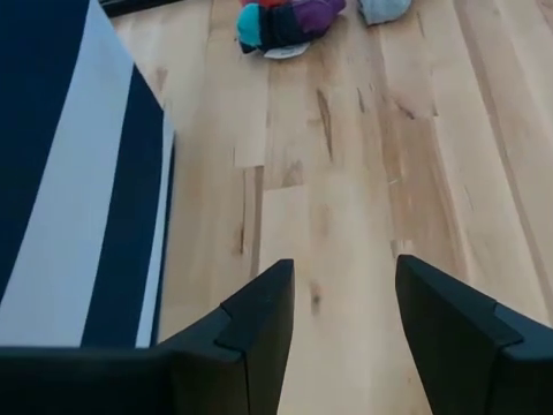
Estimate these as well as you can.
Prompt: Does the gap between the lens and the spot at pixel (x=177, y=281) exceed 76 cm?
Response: No

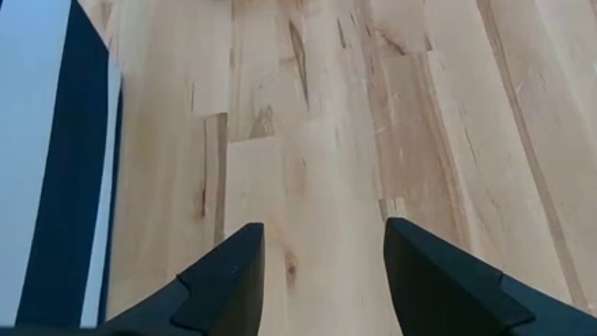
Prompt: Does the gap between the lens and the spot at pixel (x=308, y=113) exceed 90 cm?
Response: No

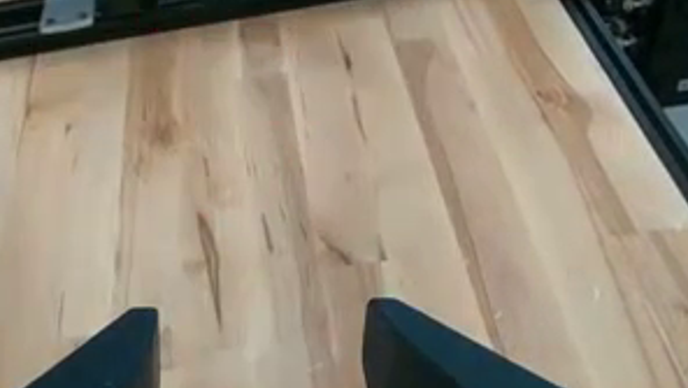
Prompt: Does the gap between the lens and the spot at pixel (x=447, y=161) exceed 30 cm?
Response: Yes

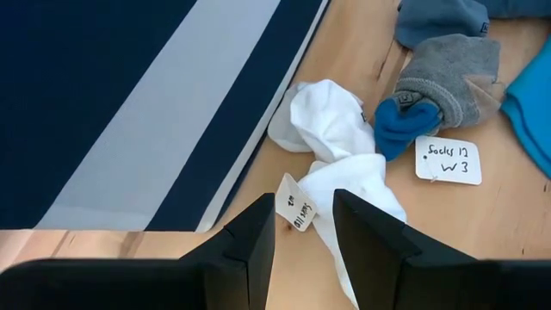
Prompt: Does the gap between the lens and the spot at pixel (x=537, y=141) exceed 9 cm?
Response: Yes

